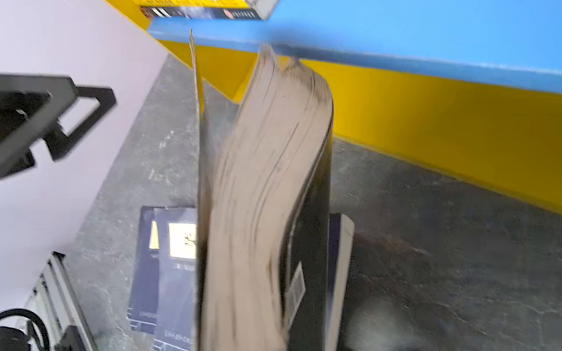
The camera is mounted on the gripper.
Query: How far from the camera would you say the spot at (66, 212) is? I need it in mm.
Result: 729 millimetres
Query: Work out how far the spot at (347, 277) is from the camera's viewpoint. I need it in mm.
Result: 312 millimetres
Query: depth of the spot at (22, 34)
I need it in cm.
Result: 61.0 centimetres
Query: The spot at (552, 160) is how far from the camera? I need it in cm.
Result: 25.0 centimetres
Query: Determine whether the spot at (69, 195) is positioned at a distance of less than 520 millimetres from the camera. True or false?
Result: false
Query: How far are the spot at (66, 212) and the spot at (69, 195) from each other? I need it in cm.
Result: 3.4 centimetres
